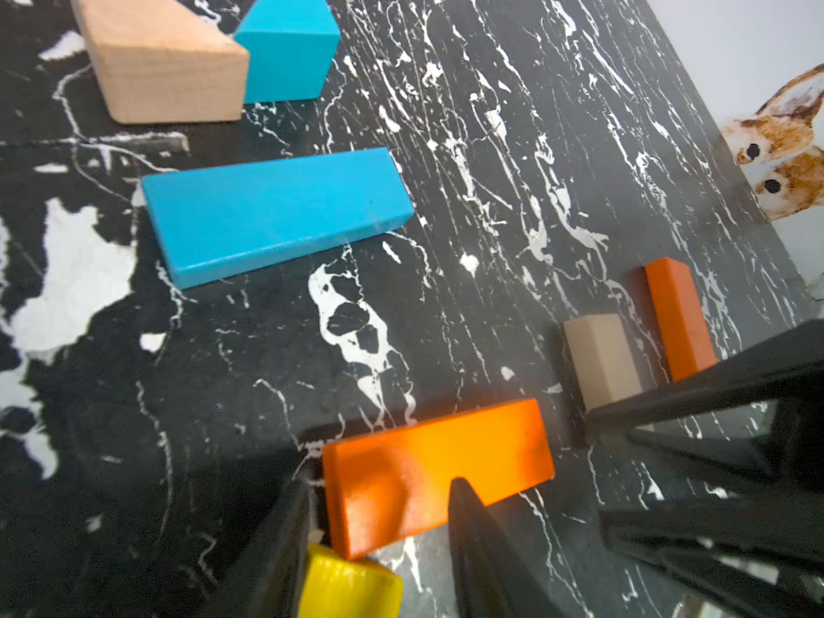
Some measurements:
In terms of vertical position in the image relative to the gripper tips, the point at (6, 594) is further down.
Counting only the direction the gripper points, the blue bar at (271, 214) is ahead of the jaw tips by 0.050 meters.
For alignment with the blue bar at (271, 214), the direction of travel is left.
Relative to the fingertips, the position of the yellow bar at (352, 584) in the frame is lower.
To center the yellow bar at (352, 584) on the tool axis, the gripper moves 0.008 meters left and 0.017 meters down.
